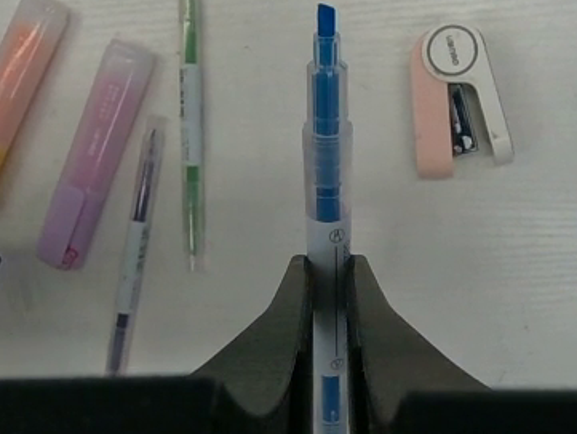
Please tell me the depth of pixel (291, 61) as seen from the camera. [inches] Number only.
11.6
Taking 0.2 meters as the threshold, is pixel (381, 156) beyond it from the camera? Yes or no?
yes
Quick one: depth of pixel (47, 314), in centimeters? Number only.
34.3
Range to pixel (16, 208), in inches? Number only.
13.2
